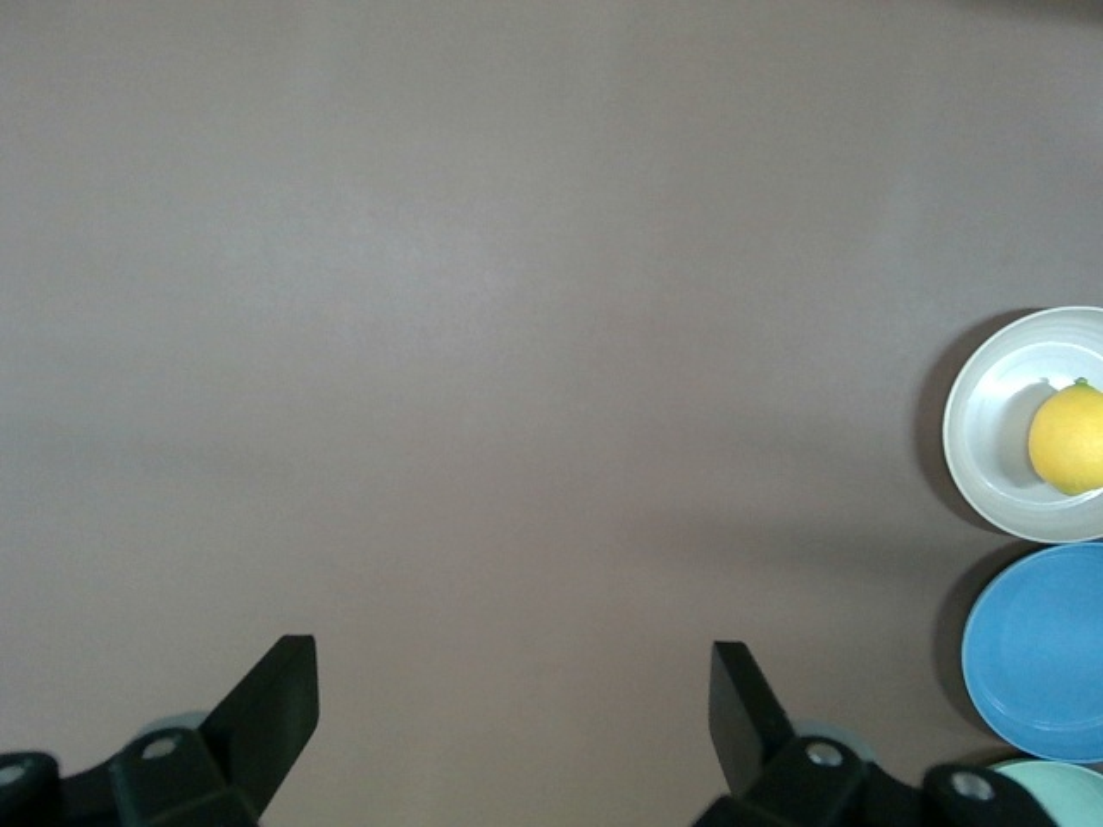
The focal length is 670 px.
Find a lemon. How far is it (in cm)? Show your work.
Location: (1065, 429)
Edge pixels: (1065, 388), (1065, 493)
Apparent size = 493 - 388 = 105 px
True size ≈ 8.5 cm
Depth = focal length × true size / apparent size = 670 × 8.5 / 105 = 54.2 cm
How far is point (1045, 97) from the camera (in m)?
0.55
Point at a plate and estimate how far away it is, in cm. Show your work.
Location: (1043, 352)
Edge pixels: (1022, 317), (1022, 536)
Apparent size = 536 - 317 = 219 px
True size ≈ 18.6 cm
Depth = focal length × true size / apparent size = 670 × 18.6 / 219 = 56.9 cm
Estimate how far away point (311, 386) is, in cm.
61.2
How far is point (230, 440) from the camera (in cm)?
62.3
